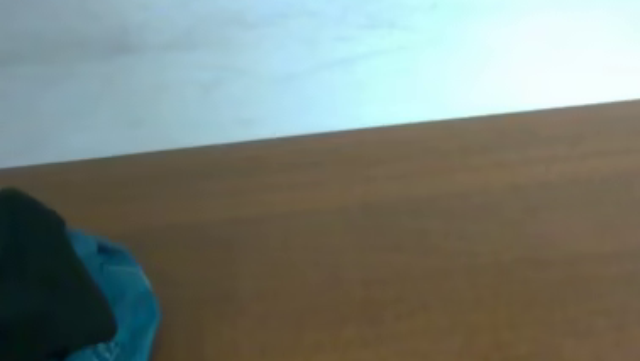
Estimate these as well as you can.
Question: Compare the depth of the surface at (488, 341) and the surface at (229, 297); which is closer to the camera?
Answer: The surface at (488, 341)

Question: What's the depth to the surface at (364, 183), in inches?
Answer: 21.4 in

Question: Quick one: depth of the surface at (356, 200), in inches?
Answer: 20.4 in

